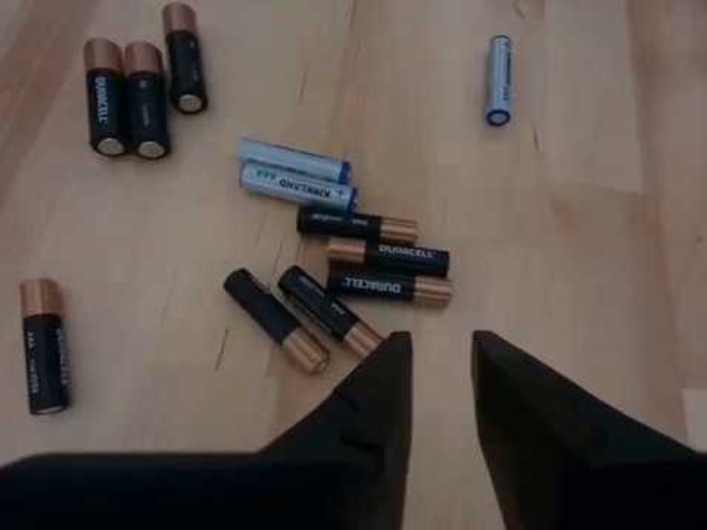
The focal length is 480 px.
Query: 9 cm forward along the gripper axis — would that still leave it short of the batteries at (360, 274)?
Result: no
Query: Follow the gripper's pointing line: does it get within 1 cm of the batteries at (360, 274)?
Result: no
